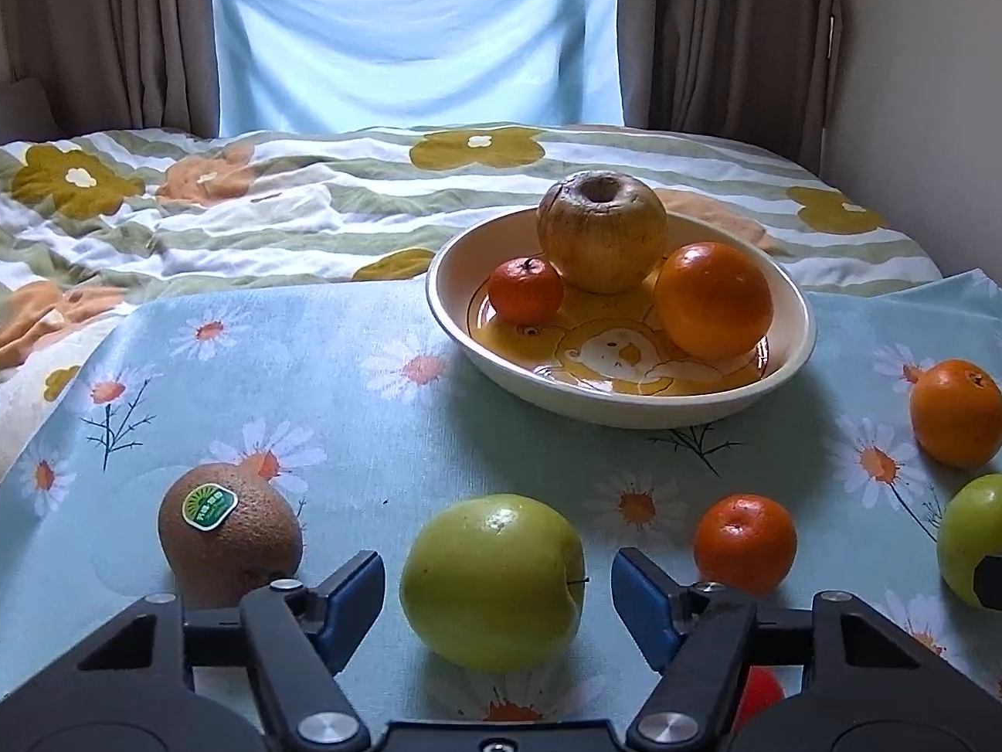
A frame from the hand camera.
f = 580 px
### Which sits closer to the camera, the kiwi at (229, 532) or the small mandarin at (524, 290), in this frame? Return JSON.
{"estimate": "kiwi"}

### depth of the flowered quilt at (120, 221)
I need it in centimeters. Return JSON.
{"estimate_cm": 86.9}

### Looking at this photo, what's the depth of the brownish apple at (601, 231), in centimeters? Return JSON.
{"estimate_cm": 27.4}

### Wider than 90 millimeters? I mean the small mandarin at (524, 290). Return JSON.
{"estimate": false}

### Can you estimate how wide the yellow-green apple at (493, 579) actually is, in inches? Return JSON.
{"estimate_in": 1.8}

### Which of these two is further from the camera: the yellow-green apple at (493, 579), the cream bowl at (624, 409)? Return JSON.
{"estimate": "cream bowl"}

